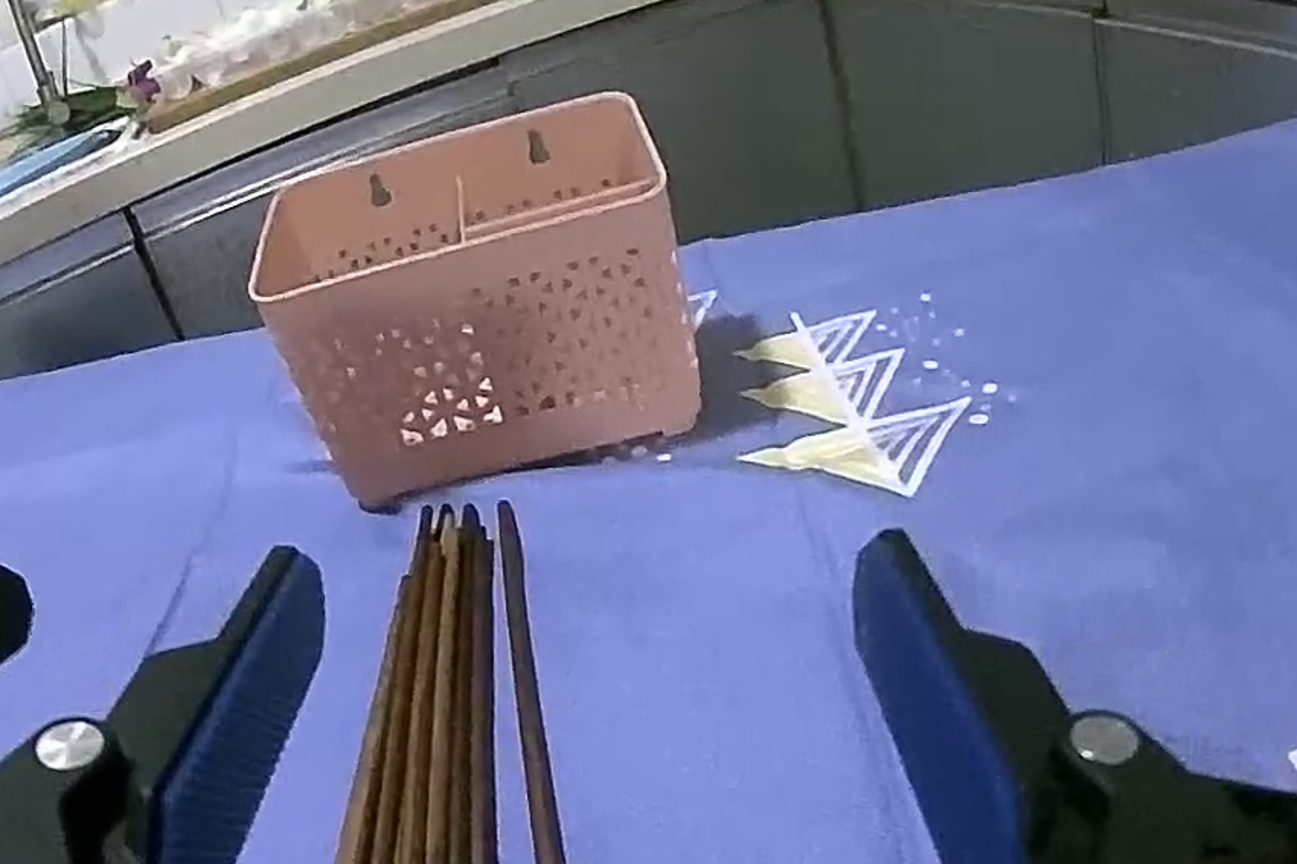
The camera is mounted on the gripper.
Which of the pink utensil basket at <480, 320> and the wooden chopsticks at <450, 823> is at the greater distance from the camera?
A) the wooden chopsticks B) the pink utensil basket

B

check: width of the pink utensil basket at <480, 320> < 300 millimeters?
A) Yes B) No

A

